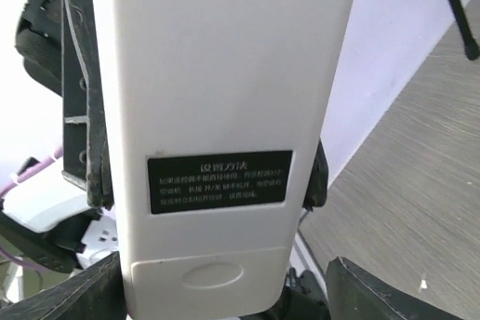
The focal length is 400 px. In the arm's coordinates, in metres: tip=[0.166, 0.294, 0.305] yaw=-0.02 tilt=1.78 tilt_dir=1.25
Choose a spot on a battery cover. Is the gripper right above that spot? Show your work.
Battery cover: at (210, 273)
Where the gripper would land: below the picture
Offset right in the picture ≈ 0.010 m
Offset up in the picture ≈ -0.027 m (as if seen from straight overhead; perspective puts the point's pixel above the landing spot)
Picture right, in the arm's axes = (cos(yaw), sin(yaw)) = (cos(-0.02), sin(-0.02)) = (1.000, -0.020)
Picture up, in the arm's axes = (-sin(yaw), cos(yaw)) = (0.020, 1.000)
Move = offset right × picture right + offset up × picture up = 0.010 × (1.000, -0.020) + (-0.027) × (0.020, 1.000) = (0.009, -0.027) m
Target = tip + move = (0.166, 0.294) + (0.009, -0.027) = (0.175, 0.267) m
Length of the move = √(0.009² + (-0.027)²) = 0.028 m
Lined up (within 0.02 m)? 0.028 ≥ 0.02, so no
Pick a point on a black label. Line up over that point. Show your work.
Black label: at (220, 181)
Where the gripper would land: below the picture
Offset right in the picture ≈ 0.037 m
Offset up in the picture ≈ -0.029 m (as if seen from straight overhead; perspective puts the point's pixel above the landing spot)
Picture right, in the arm's axes = (cos(yaw), sin(yaw)) = (cos(-0.02), sin(-0.02)) = (1.000, -0.020)
Picture up, in the arm's axes = (-sin(yaw), cos(yaw)) = (0.020, 1.000)
Move = offset right × picture right + offset up × picture up = 0.037 × (1.000, -0.020) + (-0.029) × (0.020, 1.000) = (0.036, -0.030) m
Target = tip + move = (0.166, 0.294) + (0.036, -0.030) = (0.202, 0.264) m
Length of the move = √(0.036² + (-0.030)²) = 0.047 m
Lined up already (within 0.02 m)? 0.047 ≥ 0.02, so no
